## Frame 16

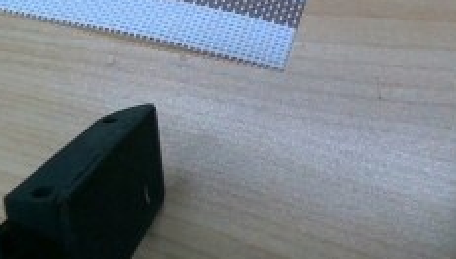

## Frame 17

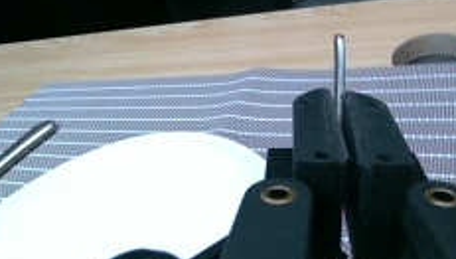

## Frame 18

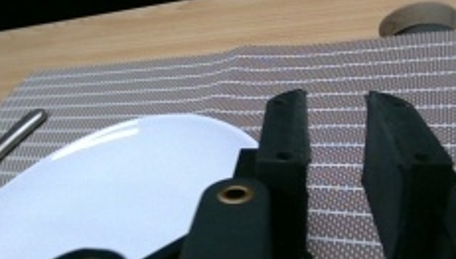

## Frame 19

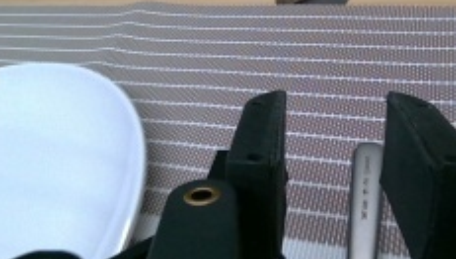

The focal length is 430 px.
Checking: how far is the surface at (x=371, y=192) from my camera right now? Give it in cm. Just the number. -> 15.8
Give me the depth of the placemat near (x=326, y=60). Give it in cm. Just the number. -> 22.3
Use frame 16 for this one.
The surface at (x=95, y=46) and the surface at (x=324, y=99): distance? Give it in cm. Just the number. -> 6.6
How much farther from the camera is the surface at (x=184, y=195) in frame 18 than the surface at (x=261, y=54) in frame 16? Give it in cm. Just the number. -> 10.5
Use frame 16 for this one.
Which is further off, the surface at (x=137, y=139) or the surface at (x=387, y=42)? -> surface at (x=387, y=42)
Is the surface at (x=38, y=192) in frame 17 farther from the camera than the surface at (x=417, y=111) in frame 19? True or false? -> true
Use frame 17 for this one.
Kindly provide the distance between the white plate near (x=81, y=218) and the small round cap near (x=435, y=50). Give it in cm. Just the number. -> 22.9
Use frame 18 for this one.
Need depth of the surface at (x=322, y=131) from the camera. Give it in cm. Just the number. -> 22.0
